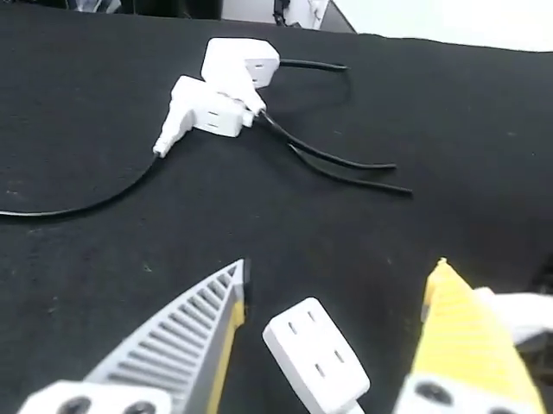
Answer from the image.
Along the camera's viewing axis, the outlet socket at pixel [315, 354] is 18 centimetres out.
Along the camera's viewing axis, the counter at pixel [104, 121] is 27 centimetres out.
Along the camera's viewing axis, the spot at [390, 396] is 20 centimetres out.
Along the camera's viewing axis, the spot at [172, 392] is 8 centimetres out.
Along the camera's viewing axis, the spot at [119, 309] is 20 centimetres out.
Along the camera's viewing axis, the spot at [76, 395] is 7 centimetres out.
